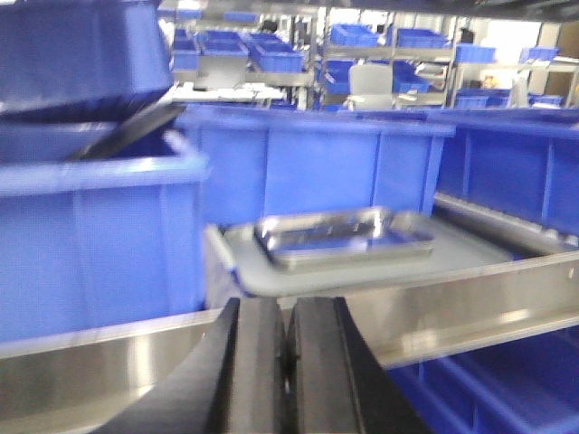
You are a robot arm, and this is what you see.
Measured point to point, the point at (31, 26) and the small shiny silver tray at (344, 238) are 65.3 cm apart.
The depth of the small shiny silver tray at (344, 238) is 67.6 cm.
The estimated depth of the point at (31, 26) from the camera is 78.7 cm.
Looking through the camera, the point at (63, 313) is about 38.6 cm away.
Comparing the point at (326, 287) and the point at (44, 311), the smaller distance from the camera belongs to the point at (44, 311).
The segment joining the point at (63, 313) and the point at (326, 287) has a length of 27.8 cm.
